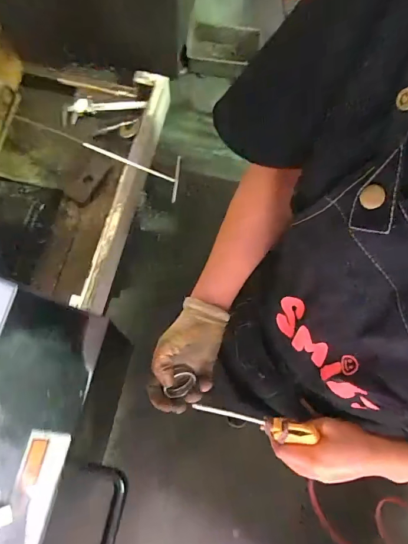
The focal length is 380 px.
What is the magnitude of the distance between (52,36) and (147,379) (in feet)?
5.974

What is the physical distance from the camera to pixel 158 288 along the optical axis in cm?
153.2

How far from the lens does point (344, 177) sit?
0.267 metres

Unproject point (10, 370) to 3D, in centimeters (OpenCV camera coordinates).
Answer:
(-17.1, 8.8, 32.6)

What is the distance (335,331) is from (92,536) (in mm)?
632

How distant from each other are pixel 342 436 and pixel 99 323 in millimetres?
310

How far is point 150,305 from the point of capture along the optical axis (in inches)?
60.12

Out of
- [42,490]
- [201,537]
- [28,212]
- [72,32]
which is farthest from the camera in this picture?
[72,32]

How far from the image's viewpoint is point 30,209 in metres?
0.907

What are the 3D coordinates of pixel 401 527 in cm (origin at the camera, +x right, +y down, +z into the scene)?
(56.2, 72.6, 105.3)

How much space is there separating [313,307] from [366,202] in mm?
153

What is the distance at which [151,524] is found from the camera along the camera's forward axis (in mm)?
1270

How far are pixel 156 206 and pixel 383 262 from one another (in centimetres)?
128.4

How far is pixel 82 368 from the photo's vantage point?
1.241ft

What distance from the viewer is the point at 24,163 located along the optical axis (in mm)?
923

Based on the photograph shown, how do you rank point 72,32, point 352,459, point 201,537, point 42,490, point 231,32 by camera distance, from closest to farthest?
1. point 42,490
2. point 352,459
3. point 201,537
4. point 231,32
5. point 72,32

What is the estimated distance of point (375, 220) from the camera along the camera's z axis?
0.832 feet

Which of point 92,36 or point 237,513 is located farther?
point 92,36

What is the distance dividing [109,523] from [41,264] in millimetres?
592

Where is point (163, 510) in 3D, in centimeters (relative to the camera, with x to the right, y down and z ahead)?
(-14.5, 83.8, 129.1)

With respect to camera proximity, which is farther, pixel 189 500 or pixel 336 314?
pixel 189 500

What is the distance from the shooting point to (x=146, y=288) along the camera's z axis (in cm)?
151.2

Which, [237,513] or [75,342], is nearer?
[75,342]
